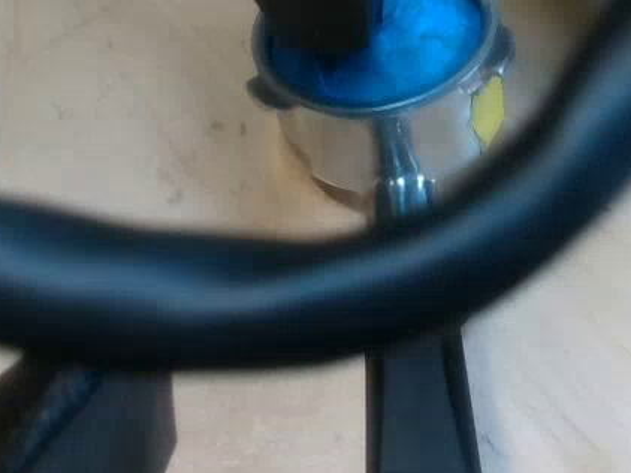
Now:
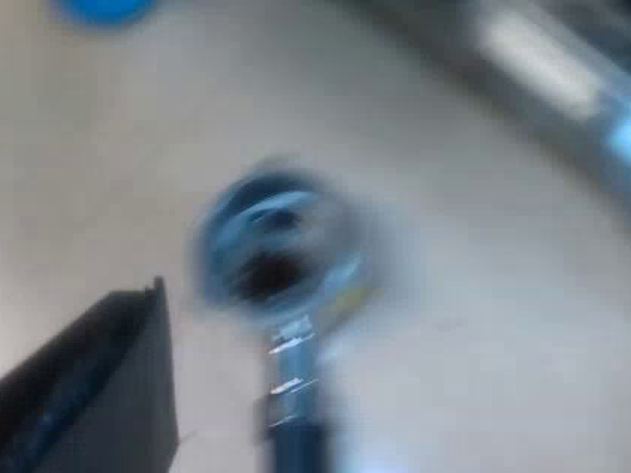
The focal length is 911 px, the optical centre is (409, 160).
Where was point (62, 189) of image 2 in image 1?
[6, 3]
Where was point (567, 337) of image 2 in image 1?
out of view
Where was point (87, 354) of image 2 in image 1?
on the gripper
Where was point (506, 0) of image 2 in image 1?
out of view
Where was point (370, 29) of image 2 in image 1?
out of view
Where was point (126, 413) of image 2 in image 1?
on the gripper
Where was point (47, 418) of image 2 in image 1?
on the gripper
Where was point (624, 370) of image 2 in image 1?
out of view
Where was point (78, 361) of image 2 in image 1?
on the gripper
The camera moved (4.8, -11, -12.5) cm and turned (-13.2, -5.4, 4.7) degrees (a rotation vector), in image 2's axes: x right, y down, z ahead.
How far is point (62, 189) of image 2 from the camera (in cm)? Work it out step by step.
Match in image 1: (6, 3)
Lens distortion: small
Without the rotation = (6, 3) rotated by (13.2, 5.4, -4.7) degrees = (63, -183)
Disparity in y = -183 - 189 = -372 px
Pixels from centre = -183 - 160 = -343 px
Depth = (focal length * move down - pixels from centre * move ahead) / disparity = (911 * (-11) - (-343) * (-12.5)) / (-372) = (-10021 - 4287.5) / (-372) = -14308.5 / (-372) = 38.5 cm
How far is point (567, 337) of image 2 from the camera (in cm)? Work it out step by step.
Match in image 1: out of view, so can't triangulate
Depth by eye: about 35.1 cm
